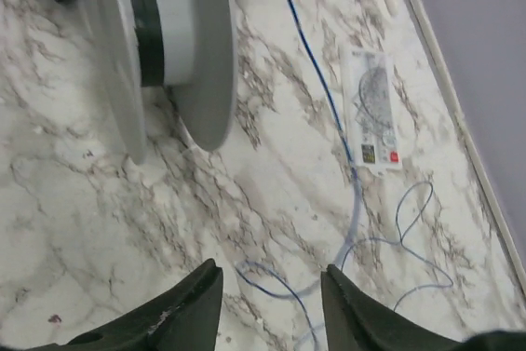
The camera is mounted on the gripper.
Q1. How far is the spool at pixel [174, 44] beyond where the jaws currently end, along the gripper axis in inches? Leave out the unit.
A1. 7.5

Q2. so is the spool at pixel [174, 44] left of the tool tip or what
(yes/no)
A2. Yes

